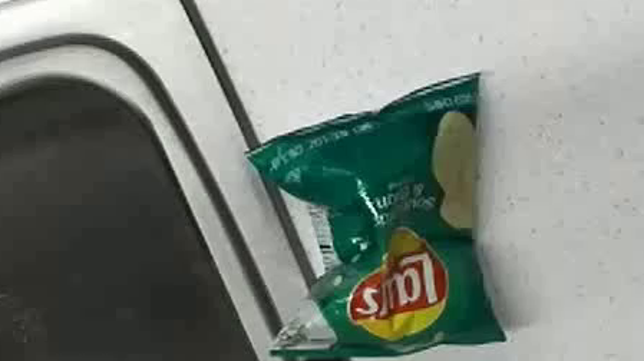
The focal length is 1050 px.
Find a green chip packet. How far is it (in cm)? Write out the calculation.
Pixel: (377, 165)
Edges: (363, 113), (391, 354)
Span in the image = √((391 − 363)² + (354 − 113)²) = 243 px
Actual span ≈ 12.6 cm
Distance = focal length × actual span / span in the image = 1050 × 12.6 / 243 = 54.4 cm
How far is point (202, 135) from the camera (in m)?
0.561
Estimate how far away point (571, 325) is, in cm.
62.0
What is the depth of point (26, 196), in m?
0.700
